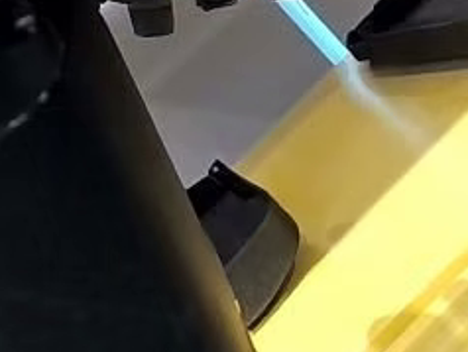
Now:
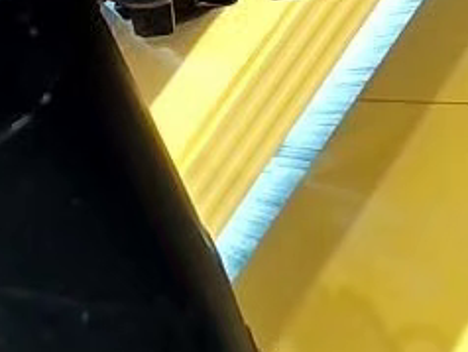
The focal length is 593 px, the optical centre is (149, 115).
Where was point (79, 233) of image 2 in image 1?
on the gripper
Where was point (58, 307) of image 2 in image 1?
on the gripper
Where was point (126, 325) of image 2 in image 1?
on the gripper
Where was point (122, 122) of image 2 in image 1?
on the gripper
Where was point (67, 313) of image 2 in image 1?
on the gripper
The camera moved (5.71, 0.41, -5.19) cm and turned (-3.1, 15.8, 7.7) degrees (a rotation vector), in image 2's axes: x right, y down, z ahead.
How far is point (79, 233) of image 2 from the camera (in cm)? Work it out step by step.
Same point in image 1: it moves with the camera, so can't triangulate
Depth by eye: about 6.7 cm
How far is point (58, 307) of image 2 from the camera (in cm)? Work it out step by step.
Same point in image 1: it moves with the camera, so can't triangulate
Depth by eye: about 6.8 cm
